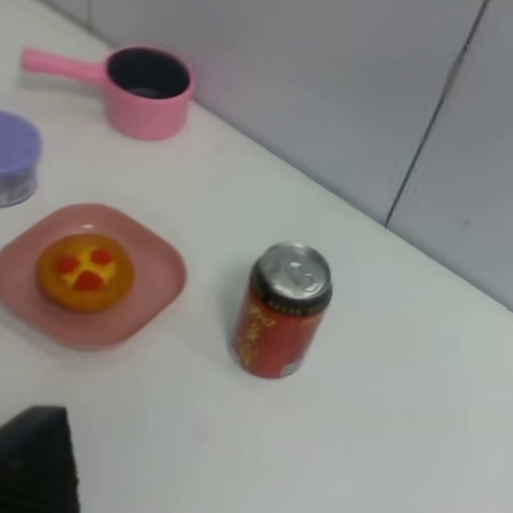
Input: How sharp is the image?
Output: Slightly blurry and soft.
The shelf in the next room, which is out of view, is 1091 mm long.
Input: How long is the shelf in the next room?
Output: The shelf in the next room is 1091 mm long.
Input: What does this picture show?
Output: It shows a few items on a white surface, including a drink can, a toy-like pizza on a pink plate and a small pink pan.
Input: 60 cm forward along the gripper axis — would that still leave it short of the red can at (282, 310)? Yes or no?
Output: No.
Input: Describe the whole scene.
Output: A red and black drink can stands on a white surface beside a pink plate holding a small toy-like pizza. A pink pan with a dark inside sits further back, and a container with a purple lid is partly in view at the left edge. A pale grey panelled wall runs behind the surface, and something black shows at the lower left.
